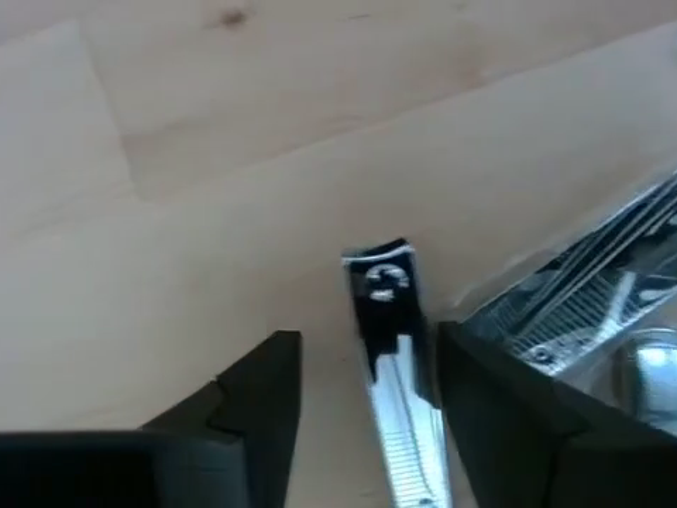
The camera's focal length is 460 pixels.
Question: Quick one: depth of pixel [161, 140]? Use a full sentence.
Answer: Pixel [161, 140] is at a depth of 4.4 inches.

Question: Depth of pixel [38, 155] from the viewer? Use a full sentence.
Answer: The camera sees pixel [38, 155] at a depth of 4.5 inches.

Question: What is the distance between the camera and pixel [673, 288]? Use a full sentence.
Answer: In this image, the depth of pixel [673, 288] is roughly 4.1 inches.

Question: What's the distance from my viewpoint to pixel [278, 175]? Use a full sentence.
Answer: Pixel [278, 175] appears at a camera distance of 4.3 inches.

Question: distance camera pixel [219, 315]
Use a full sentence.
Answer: From where the picture was taken, pixel [219, 315] is about 4.6 inches away.

